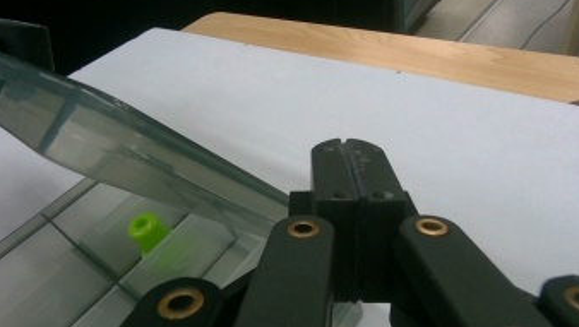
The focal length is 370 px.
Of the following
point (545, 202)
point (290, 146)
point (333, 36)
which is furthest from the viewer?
point (333, 36)

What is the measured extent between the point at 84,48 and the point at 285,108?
0.63 metres

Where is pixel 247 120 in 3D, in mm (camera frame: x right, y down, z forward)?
(-36, -38, 335)

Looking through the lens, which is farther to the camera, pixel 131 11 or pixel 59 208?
pixel 131 11

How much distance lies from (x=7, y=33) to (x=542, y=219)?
30.2 centimetres

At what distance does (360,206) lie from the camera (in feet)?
0.26

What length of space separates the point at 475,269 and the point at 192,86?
1.266 feet

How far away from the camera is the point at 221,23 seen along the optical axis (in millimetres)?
580

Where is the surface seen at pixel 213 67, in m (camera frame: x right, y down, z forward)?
(-0.084, -0.107, 0.429)

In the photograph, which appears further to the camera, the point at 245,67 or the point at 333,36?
the point at 333,36

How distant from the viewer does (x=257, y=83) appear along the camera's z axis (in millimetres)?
380

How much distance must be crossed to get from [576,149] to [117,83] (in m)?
0.46

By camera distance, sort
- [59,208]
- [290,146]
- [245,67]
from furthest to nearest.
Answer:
[245,67]
[290,146]
[59,208]

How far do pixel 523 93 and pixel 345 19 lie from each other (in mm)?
1205

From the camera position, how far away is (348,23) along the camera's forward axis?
142.3 cm

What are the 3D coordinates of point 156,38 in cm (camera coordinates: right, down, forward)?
(-18.1, -17.2, 53.4)

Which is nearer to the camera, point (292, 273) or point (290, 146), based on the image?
point (292, 273)

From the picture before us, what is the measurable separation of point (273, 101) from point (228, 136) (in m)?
0.05

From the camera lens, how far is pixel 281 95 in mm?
351

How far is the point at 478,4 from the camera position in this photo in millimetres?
1823

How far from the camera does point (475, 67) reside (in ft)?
1.14

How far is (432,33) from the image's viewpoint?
1.73 meters

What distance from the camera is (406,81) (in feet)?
1.05
